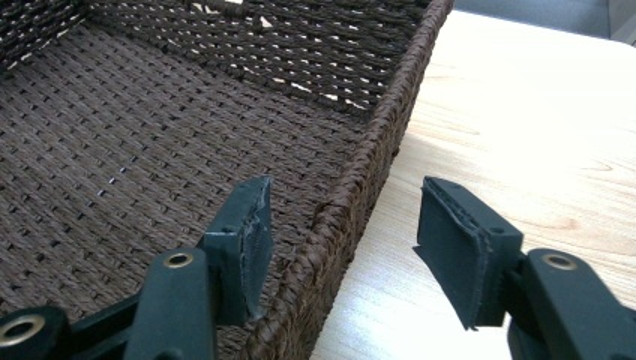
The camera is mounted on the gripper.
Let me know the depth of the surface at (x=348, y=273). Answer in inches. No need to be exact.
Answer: About 8 in.
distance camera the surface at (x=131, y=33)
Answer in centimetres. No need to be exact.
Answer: Maybe 32 cm.
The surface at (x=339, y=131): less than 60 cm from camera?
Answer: Yes.
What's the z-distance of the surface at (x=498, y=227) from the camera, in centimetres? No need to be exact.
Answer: It's about 7 cm away.
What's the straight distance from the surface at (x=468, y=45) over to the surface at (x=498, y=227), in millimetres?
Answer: 326 mm or so.
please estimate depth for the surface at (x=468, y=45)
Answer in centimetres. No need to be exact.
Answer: Around 34 cm.
